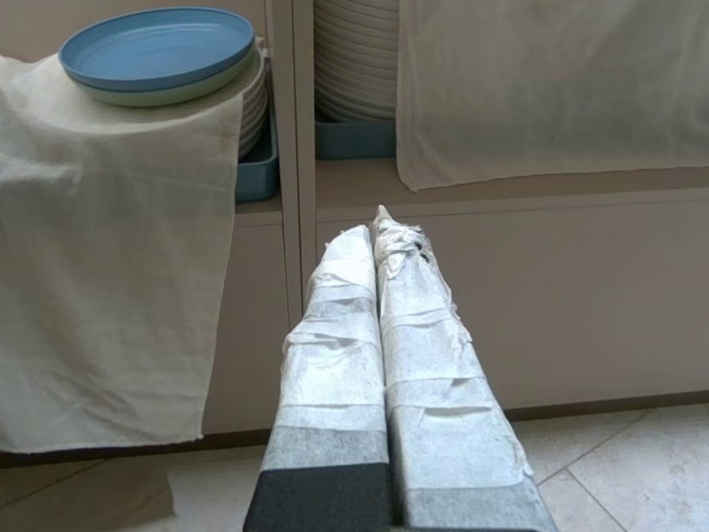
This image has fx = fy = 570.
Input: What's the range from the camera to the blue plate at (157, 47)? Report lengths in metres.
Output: The camera is 0.601 metres from the blue plate at (157, 47).
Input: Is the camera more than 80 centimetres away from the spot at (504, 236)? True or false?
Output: false
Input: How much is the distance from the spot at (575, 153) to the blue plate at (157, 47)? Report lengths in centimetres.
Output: Roughly 45.2 centimetres in a straight line.
